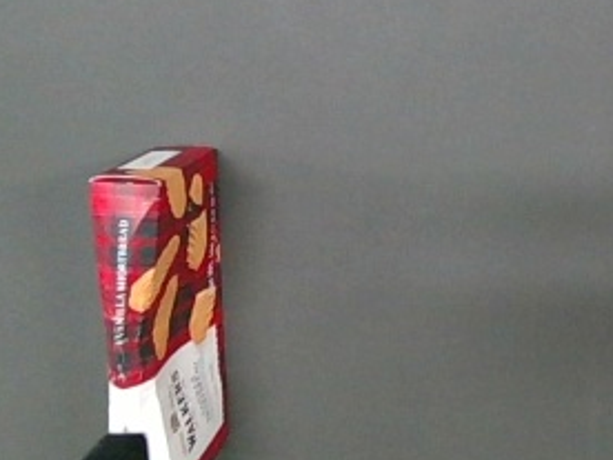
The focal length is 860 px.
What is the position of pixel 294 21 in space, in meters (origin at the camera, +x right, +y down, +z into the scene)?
(-0.007, -0.128, 0.530)

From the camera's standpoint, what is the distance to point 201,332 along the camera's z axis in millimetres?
548

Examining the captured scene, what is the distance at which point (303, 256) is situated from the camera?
0.56m

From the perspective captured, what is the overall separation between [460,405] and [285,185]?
0.608 ft

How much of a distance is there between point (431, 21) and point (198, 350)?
0.24 metres

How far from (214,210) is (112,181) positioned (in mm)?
84

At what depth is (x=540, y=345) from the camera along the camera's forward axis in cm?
55.4

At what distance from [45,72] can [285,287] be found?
200 millimetres

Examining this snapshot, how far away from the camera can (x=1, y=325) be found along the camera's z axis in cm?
60.3

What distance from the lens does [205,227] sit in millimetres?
545

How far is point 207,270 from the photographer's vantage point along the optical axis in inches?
21.66

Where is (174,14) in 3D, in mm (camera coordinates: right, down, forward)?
(-79, -133, 540)

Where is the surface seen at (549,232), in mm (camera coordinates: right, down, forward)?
(155, 2, 535)

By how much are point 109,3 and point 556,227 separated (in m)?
0.31

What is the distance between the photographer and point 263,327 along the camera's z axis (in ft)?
1.91

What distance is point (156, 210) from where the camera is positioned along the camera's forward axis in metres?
0.47

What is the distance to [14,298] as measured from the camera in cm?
59.8
